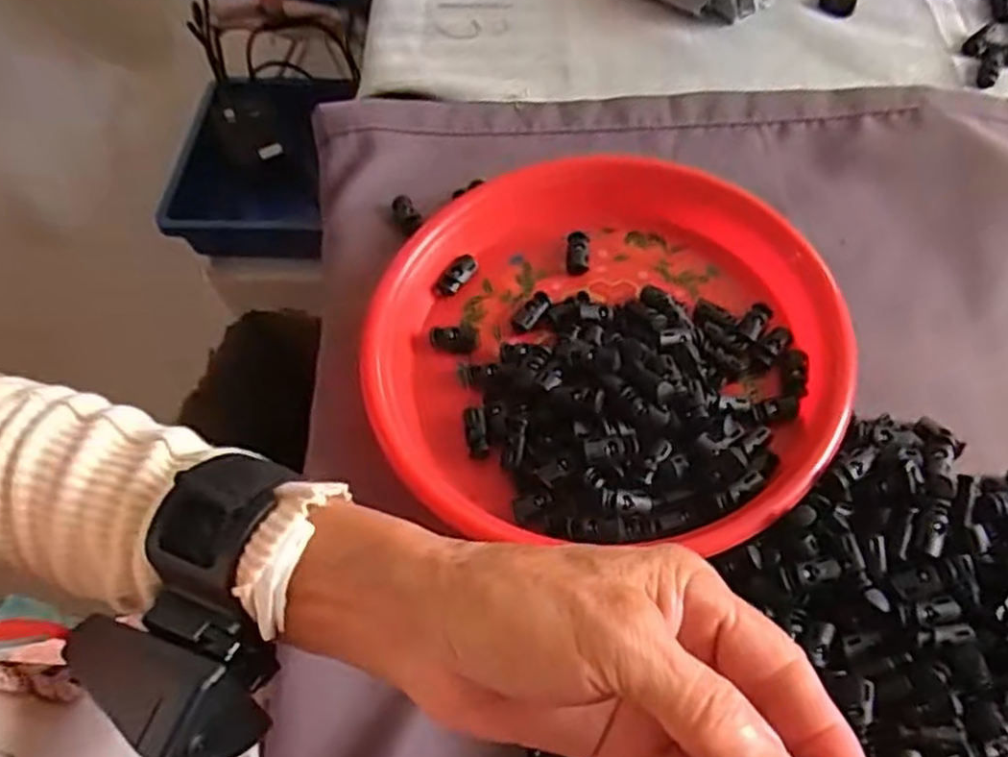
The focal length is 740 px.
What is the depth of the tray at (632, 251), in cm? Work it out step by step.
Edge pixels: (360, 356), (858, 356)
True span ≈ 27.2 cm
Span in pixels = 858 − 360 = 498 px
Distance from the camera = focal length × true span / span in pixels = 740 × 27.2 / 498 = 40.4 cm
